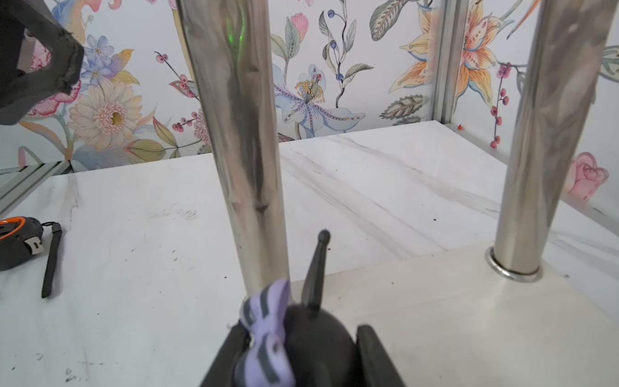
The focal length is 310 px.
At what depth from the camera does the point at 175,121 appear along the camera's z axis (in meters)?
0.562

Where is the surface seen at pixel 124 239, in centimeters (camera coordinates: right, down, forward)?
(-22.0, 5.0, 35.8)

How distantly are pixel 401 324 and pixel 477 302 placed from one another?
0.161 ft

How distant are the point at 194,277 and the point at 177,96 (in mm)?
363

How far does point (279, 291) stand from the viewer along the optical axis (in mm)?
89

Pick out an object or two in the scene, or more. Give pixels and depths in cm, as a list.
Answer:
- black-and-purple figurine (300, 363): 7.6 cm

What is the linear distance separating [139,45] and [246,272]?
499mm

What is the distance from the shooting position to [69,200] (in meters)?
0.440

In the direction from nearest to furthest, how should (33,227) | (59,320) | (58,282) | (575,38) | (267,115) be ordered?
(267,115) → (575,38) → (59,320) → (58,282) → (33,227)

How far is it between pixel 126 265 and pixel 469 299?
320 mm

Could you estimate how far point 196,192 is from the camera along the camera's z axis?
1.419 ft

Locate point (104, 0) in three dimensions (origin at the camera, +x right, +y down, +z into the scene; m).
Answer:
(-0.327, -0.287, 0.450)

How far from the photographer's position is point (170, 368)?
23.6cm

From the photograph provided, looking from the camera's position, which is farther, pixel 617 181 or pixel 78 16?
pixel 78 16

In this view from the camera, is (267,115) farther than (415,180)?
No

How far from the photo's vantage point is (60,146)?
546 millimetres

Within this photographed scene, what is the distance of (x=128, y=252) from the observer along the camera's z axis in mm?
341

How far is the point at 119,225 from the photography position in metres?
0.383
